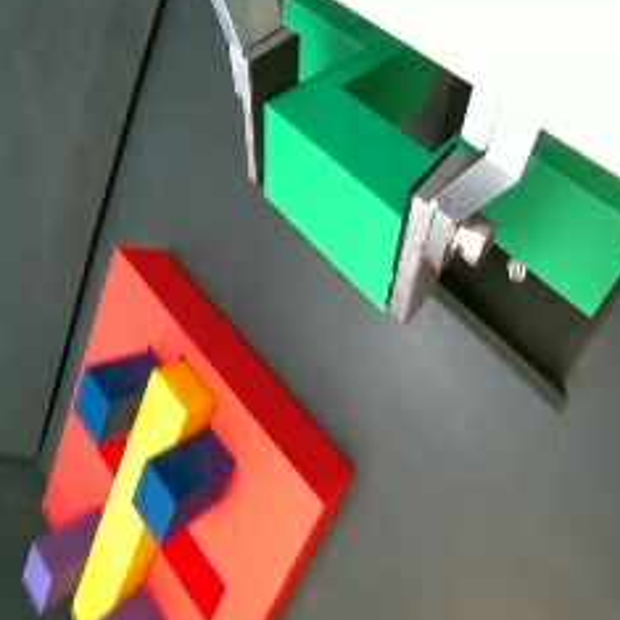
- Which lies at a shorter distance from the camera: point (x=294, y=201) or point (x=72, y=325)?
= point (x=294, y=201)
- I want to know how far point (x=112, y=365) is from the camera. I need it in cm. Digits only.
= 29.4
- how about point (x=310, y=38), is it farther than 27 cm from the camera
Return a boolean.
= false
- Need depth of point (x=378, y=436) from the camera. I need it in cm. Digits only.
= 29.8
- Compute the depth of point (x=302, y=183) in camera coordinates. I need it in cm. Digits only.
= 15.4
